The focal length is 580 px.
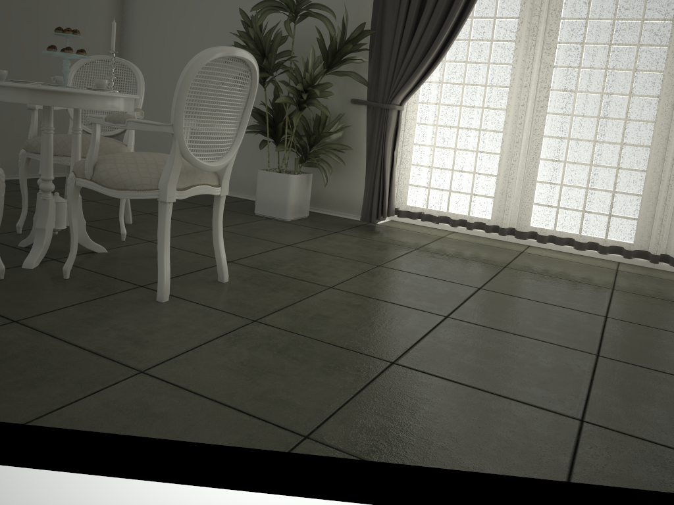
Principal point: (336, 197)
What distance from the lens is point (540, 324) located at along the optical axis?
2.58 m

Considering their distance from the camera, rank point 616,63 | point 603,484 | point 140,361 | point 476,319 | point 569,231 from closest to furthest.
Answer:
point 603,484, point 140,361, point 476,319, point 616,63, point 569,231

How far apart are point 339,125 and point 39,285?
2.75 m

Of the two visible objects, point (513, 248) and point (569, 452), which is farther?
point (513, 248)

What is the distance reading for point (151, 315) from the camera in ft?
7.33

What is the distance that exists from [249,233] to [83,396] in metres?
2.29

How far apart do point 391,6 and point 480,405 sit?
10.5 ft

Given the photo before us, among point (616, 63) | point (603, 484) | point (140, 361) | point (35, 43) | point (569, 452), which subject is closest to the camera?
point (603, 484)

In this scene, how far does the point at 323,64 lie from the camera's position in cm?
433

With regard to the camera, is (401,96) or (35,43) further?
(35,43)

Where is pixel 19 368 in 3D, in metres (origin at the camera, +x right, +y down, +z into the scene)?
(-0.94, 0.50, 1.71)

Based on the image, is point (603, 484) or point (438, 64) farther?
point (438, 64)

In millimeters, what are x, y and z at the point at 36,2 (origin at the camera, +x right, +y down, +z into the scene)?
(-2601, -1687, 5031)

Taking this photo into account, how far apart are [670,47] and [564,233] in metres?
1.33

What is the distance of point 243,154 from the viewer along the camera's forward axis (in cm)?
527

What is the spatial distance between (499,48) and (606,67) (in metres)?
0.71

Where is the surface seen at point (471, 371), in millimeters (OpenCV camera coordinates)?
(466, 601, 2011)

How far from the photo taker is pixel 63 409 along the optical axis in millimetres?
1514

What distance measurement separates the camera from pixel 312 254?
346 cm

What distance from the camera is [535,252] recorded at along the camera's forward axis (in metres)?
4.17

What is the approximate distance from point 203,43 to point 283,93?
1.01m

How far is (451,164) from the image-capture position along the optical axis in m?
4.34

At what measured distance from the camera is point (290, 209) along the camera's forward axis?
440cm
